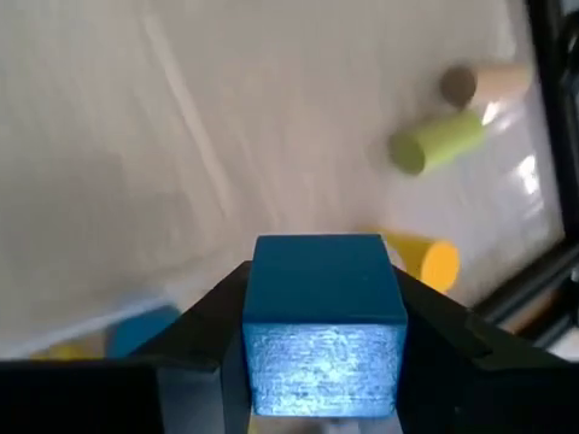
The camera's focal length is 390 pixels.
physical length of the green cylinder at column 427, row 145 ... 6.4 cm.
the tan cylinder at column 475, row 84 aperture needed ... 2.5 cm.
the tan cylinder at column 475, row 84 length ... 6.8 cm.
